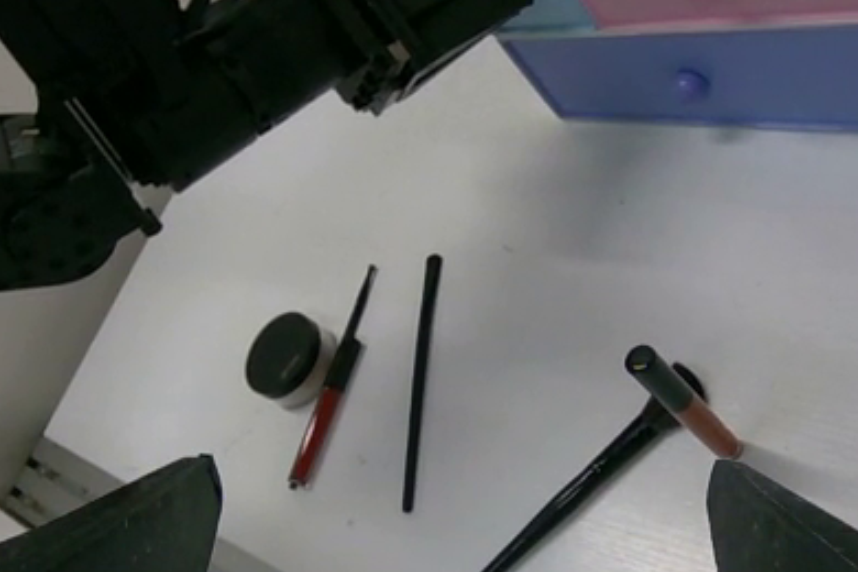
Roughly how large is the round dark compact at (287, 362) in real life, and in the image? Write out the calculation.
Real size ~ 5.7 cm
Endpoints: (270, 397), (309, 320)
Apparent size = sqrt((309 - 270)**2 + (397 - 320)**2) = 86 px
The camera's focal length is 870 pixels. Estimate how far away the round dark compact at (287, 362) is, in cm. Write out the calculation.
Depth = focal length * real size / apparent size = 870 * 5.7 / 86 = 57.7 cm
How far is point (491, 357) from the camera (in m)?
0.515
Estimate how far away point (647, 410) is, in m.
0.433
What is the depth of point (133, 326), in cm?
76.4
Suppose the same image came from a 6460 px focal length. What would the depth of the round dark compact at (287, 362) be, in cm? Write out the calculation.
Depth = focal length * real size / apparent size = 6460 * 5.7 / 86 = 428.2 cm
